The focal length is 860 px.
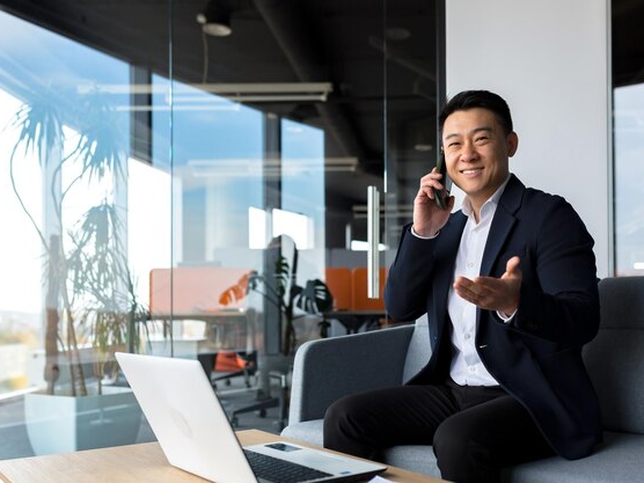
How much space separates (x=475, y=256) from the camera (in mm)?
2288

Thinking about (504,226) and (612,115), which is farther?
(612,115)

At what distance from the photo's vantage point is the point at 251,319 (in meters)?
4.30

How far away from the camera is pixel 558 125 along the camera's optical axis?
362 cm

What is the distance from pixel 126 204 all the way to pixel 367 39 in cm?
148

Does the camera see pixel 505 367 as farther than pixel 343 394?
No

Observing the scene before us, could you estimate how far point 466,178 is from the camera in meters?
2.23

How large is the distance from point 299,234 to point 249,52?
0.96 m

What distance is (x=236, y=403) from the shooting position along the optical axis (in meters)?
4.27

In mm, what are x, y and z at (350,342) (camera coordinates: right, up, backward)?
(89, -317, -2695)

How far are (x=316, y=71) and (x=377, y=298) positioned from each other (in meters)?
1.19

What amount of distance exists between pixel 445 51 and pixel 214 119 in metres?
1.19

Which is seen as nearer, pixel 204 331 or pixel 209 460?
pixel 209 460

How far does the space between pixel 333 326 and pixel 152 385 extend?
2690 millimetres

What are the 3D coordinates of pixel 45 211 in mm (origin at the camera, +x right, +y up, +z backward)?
(-1322, 144, -4078)

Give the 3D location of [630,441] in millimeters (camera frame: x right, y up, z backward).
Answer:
(786, -510, -2189)

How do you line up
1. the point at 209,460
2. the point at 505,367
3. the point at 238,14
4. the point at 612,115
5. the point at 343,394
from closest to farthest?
the point at 209,460 → the point at 505,367 → the point at 343,394 → the point at 612,115 → the point at 238,14

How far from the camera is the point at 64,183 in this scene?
4110mm

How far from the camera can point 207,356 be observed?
426cm

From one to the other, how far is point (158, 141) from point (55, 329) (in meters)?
1.03

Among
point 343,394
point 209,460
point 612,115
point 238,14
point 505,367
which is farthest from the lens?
point 238,14

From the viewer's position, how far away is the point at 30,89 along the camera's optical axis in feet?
13.4

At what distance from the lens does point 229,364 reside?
14.0ft
